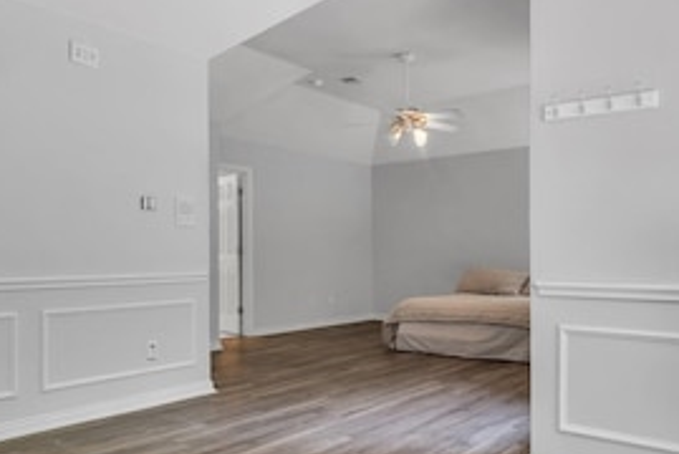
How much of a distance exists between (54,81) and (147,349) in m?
1.79

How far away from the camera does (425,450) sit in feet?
9.94

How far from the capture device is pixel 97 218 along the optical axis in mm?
3907

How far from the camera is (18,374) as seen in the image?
3467 mm

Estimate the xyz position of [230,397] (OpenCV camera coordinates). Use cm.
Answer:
(-76, 125, 430)

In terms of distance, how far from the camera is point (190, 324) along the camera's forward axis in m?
4.42

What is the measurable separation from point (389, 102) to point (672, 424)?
5906mm

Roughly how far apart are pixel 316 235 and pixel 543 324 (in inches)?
227

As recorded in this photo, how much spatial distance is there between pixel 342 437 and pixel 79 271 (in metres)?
1.93

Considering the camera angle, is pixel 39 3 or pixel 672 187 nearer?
pixel 672 187

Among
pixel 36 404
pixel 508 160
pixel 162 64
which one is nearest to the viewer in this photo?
pixel 36 404

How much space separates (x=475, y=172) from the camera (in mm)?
8349

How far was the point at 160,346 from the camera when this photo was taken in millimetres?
4231

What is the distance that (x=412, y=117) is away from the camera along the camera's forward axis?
19.8ft

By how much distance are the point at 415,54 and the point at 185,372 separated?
366 cm

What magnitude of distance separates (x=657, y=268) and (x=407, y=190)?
6.57m

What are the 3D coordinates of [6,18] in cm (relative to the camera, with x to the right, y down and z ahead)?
(-183, -113, 351)

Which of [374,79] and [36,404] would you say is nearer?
[36,404]

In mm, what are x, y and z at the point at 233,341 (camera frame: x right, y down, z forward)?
(-1226, 1395, 7127)

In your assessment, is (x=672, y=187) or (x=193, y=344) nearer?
(x=672, y=187)

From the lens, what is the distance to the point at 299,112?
7492 mm

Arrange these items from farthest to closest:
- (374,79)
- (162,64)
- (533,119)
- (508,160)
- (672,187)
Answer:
(508,160)
(374,79)
(162,64)
(533,119)
(672,187)

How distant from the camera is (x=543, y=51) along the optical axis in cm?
275
